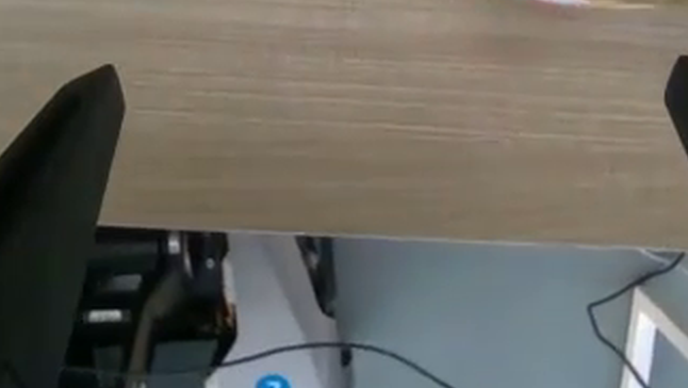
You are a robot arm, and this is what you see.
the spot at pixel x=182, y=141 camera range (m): 0.353
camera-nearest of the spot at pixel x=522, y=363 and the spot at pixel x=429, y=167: spot at pixel x=429, y=167
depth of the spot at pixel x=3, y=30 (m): 0.342
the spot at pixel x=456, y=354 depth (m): 1.293
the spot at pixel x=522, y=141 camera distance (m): 0.355
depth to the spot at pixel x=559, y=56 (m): 0.345
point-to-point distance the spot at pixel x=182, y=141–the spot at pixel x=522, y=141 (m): 0.173
